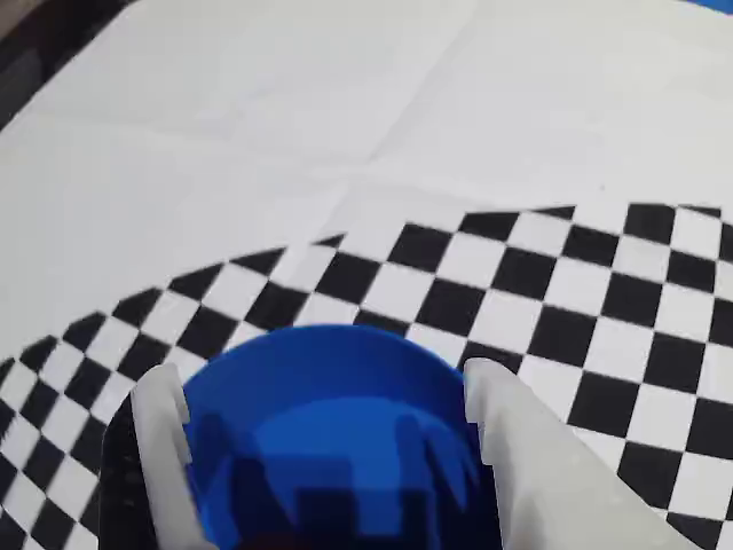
The depth at point [15, 198] is 30.6 centimetres.
The distance from the camera to point [282, 233] is 25.0 centimetres.
In terms of distance to the camera, between point [163, 230] and point [423, 317] the larger belongs to point [163, 230].
The distance from the camera to point [698, 484] is 16.3 centimetres.
